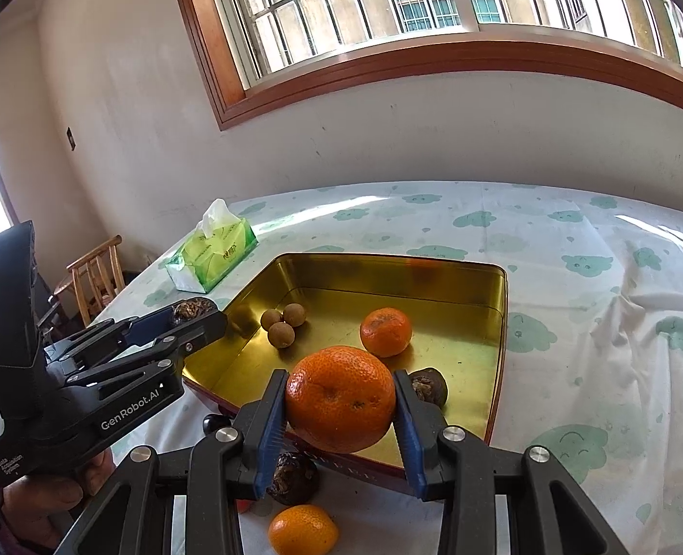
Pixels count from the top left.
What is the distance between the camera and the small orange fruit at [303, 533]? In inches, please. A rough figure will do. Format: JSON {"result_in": 4}
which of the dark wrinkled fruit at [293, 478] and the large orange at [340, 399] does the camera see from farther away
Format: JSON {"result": "dark wrinkled fruit"}
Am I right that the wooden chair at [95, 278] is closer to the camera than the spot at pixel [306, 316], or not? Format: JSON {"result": false}
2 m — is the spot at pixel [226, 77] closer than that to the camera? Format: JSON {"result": true}
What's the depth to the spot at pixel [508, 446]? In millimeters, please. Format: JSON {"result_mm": 148}
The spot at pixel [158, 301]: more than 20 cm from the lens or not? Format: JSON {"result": true}
